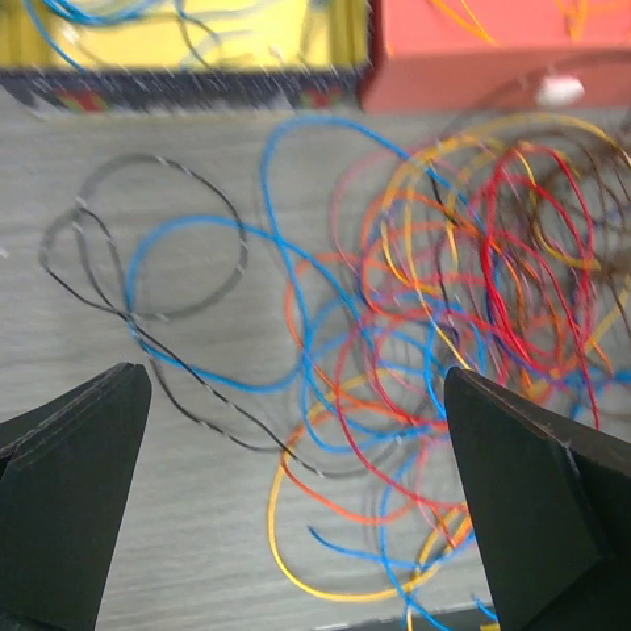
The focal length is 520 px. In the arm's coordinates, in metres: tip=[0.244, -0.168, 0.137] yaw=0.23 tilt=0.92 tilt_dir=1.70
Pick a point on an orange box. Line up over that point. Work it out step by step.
Orange box: at (433, 66)
Spot straight below the gripper: (269, 361)
Offset right in the picture ≈ 0.068 m
Offset up in the picture ≈ 0.132 m
Picture right, in the arm's axes = (cos(yaw), sin(yaw)) = (cos(0.23), sin(0.23)) = (0.974, 0.228)
Picture up, in the arm's axes = (-sin(yaw), cos(yaw)) = (-0.228, 0.974)
Move = offset right * picture right + offset up * picture up = 0.068 * (0.974, 0.228) + 0.132 * (-0.228, 0.974) = (0.036, 0.144) m
Goal = tip + move = (0.244, -0.168) + (0.036, 0.144) = (0.280, -0.024) m
Distance to move = sqrt(0.036^2 + 0.144^2) = 0.148 m
Lined up before moving (within 0.02 m)? 0.148 >= 0.02, so no
